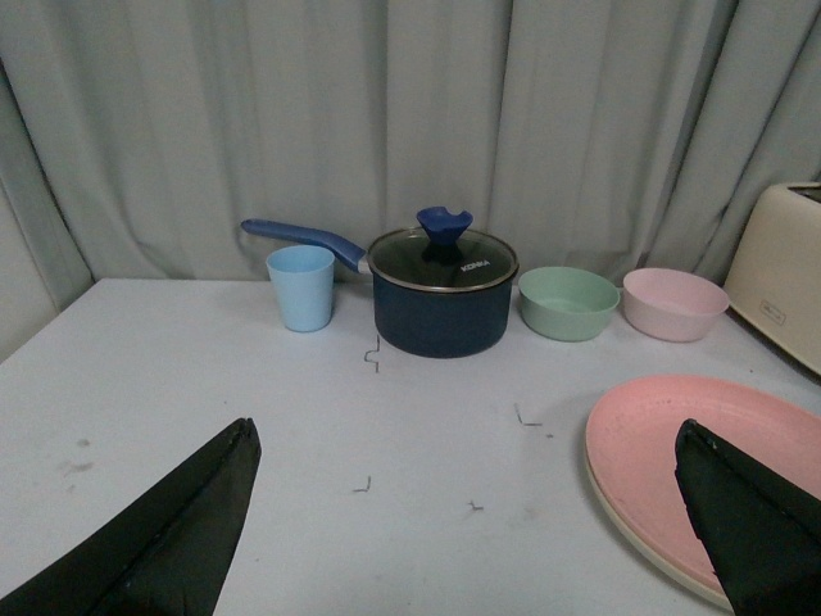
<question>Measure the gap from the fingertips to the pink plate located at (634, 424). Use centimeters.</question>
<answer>about 42.3 cm</answer>
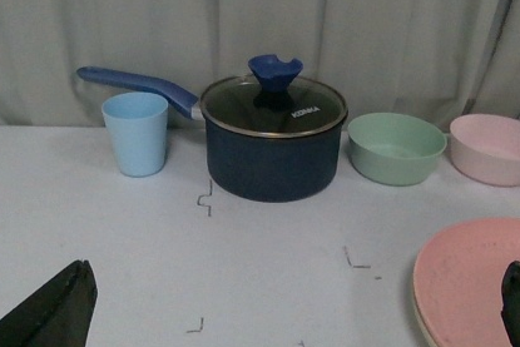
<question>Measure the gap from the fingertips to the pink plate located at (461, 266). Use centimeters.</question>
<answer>about 42.2 cm</answer>
